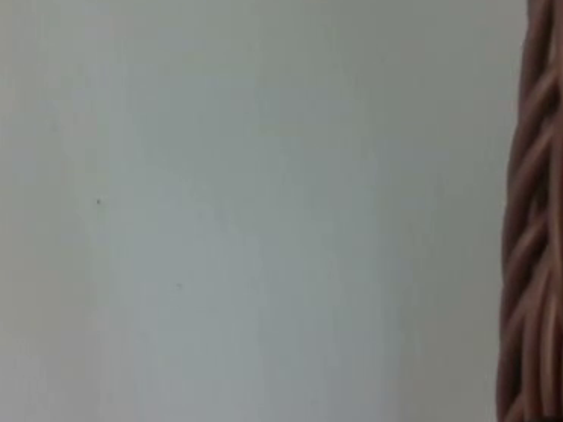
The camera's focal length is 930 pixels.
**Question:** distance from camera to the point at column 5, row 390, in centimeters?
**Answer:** 23.4 centimeters

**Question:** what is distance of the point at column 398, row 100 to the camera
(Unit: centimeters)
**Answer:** 27.7 centimeters

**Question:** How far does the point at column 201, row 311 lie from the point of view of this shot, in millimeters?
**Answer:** 255 millimeters

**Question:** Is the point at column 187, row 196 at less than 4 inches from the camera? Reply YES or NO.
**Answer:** NO

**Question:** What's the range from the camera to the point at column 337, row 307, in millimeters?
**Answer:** 274 millimeters

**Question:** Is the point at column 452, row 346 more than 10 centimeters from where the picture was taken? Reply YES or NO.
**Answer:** YES

